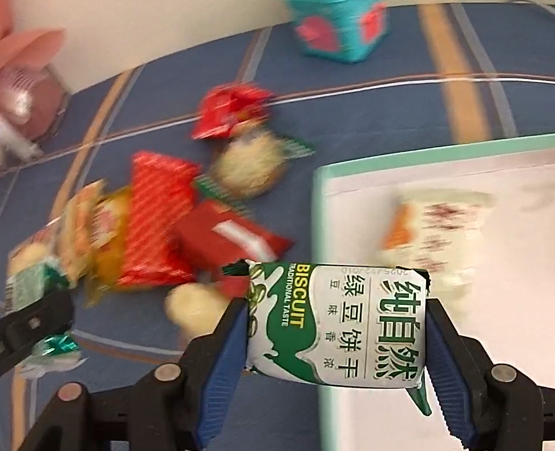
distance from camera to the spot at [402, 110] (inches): 10.5
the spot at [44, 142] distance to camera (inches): 18.8
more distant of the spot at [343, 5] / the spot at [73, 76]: spot at [73, 76]
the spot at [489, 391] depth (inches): 2.6
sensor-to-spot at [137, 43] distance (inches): 17.3
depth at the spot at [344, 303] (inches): 4.3
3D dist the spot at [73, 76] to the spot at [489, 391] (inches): 26.2
